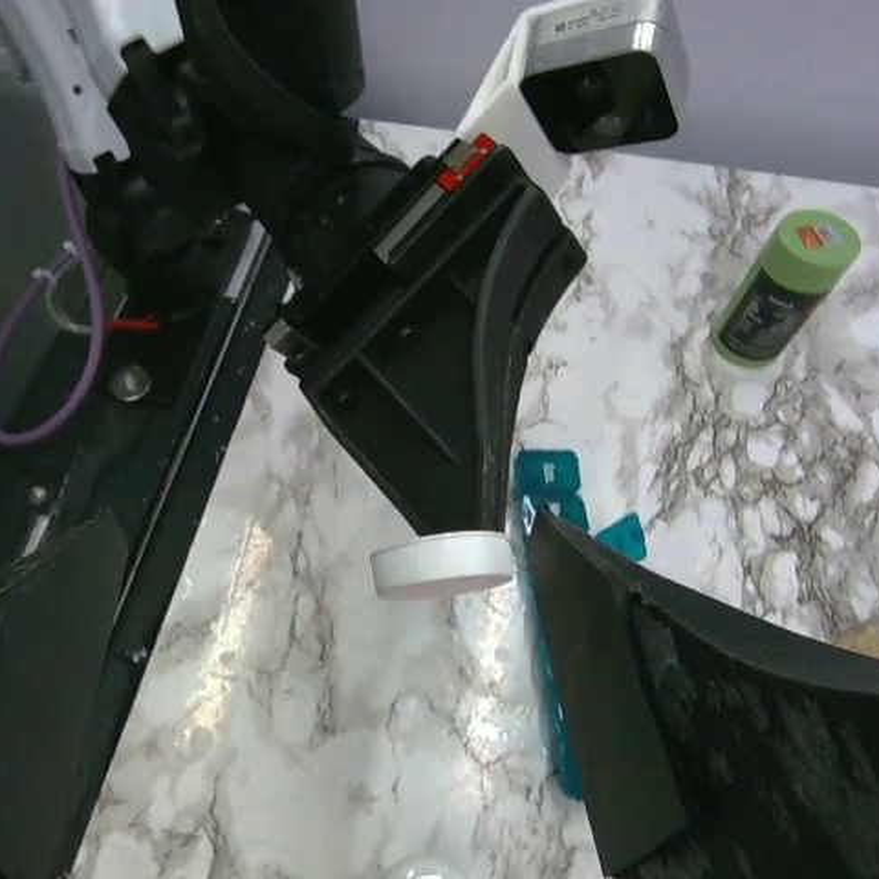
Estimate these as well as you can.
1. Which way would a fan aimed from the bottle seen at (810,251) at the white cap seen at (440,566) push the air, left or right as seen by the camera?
left
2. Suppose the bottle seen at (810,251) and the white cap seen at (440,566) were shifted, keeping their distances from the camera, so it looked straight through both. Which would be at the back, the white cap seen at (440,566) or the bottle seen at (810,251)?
the bottle
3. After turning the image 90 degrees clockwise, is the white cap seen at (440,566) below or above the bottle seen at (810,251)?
above
